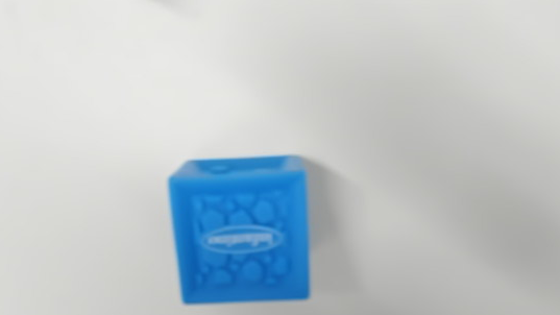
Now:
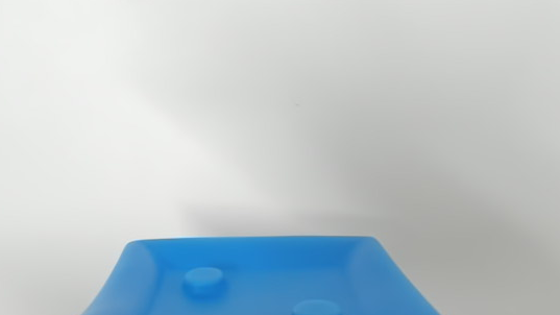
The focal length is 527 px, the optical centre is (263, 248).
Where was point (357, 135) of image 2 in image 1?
[299, 110]
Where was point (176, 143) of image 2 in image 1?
[196, 119]
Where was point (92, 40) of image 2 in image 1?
[147, 63]
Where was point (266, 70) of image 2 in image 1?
[245, 75]
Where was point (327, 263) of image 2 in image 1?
[276, 171]
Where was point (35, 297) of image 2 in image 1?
[116, 216]
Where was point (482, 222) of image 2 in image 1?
[377, 159]
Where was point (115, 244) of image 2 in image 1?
[162, 181]
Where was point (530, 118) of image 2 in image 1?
[398, 95]
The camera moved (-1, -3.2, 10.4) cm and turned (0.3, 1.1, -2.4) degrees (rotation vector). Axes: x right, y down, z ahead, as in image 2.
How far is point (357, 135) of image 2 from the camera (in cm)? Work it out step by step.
In image 1: (299, 110)
Lens distortion: small
With the camera's turn undone = (299, 110) rotated by (-0.3, -1.1, 2.4) degrees = (294, 115)
Shift in x = 294 − 357 = -63 px
Pixels from centre = 294 − 263 = 31 px
Depth = (focal length × move right − pixels from centre × move ahead) ÷ shift = (527 × (-1) − 31 × 10.4) ÷ (-63) = (-527 − 322.4) ÷ (-63) = -849.4 ÷ (-63) = 13.5 cm
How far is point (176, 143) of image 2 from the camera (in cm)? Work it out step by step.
In image 1: (196, 119)
Lens distortion: small
With the camera's turn undone = (196, 119) rotated by (-0.3, -1.1, 2.4) degrees = (191, 119)
Shift in y = 119 − 143 = -24 px
Pixels from centre = 119 − 248 = -129 px
Depth = (focal length × move down − pixels from centre × move ahead) ÷ shift = (527 × (-3.2) − (-129) × 10.4) ÷ (-24) = (-1686.4 − (-1341.6)) ÷ (-24) = -344.8 ÷ (-24) = 14.4 cm
